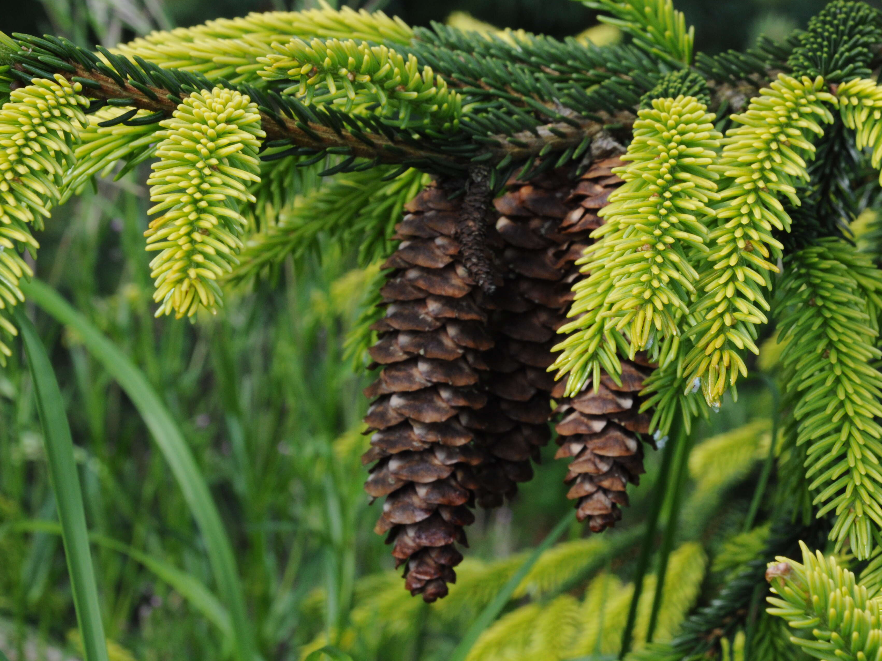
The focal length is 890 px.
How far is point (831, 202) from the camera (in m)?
0.277
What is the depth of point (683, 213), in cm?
21.8
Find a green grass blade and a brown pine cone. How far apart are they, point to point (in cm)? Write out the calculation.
Green grass blade: pixel (669, 525), depth ≈ 32.1 cm
Brown pine cone: pixel (428, 395), depth ≈ 24.5 cm
Offset in the image plane ≈ 9.5 cm
Depth offset = 32.1 − 24.5 = 7.6 cm
Straight-line distance = √(offset in the image plane² + depth offset²) = √(9.5² + 7.6²) = 12.2 cm
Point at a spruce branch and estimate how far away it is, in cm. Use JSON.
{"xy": [368, 140], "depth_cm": 24.1}
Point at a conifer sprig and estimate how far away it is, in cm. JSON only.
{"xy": [751, 226], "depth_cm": 21.7}
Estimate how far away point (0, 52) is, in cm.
21.4
